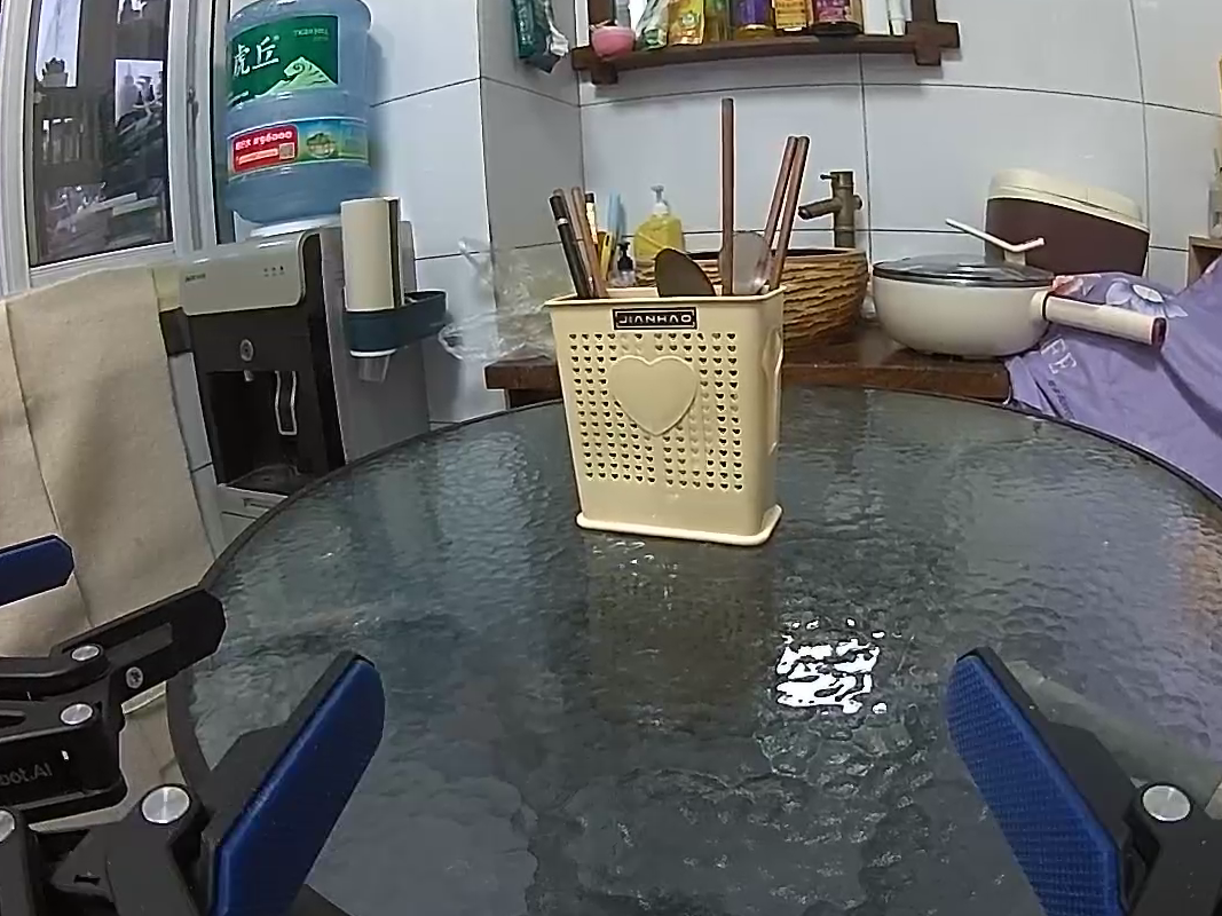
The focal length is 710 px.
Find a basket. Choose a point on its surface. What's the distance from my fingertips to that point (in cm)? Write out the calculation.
Where the fingertips would meet: at (668, 646), depth ≈ 12.9 cm
Basket: at (665, 386), depth ≈ 42.3 cm
Ahead = object depth - fingertip depth = 42.3 - 12.9 = 29.4 cm
Right of the fingertips ≈ 0.1 cm
Down from the fingertips ≈ -7.6 cm
Straight-line distance = √(ahead² + right² + down²) = √(29.4² + 0.1² + (-7.6)²) = 30.4 cm
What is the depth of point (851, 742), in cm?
26.5
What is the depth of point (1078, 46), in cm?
104.0
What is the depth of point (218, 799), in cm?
7.2
